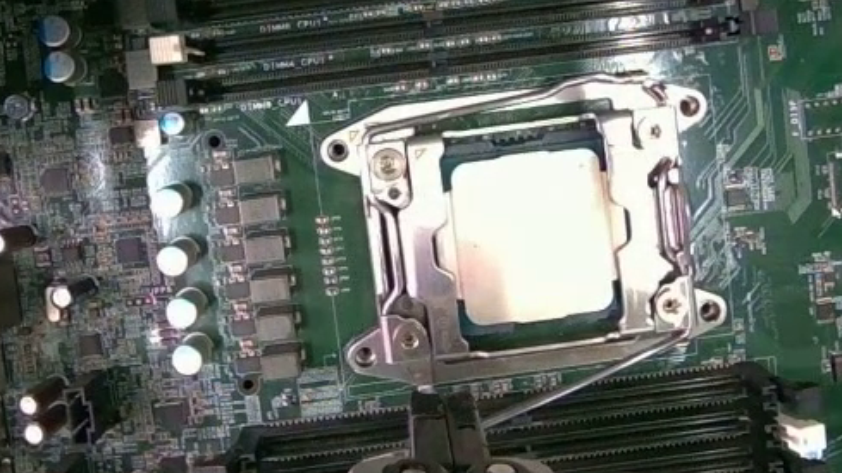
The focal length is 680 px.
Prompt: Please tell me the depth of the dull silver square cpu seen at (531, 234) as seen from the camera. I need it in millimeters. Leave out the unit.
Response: 174

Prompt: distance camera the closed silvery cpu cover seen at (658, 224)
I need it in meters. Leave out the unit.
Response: 0.177

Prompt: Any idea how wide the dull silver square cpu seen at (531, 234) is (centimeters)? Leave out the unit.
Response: 4.0

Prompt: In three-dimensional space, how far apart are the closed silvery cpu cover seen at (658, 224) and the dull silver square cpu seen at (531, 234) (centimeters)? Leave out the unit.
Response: 3.4

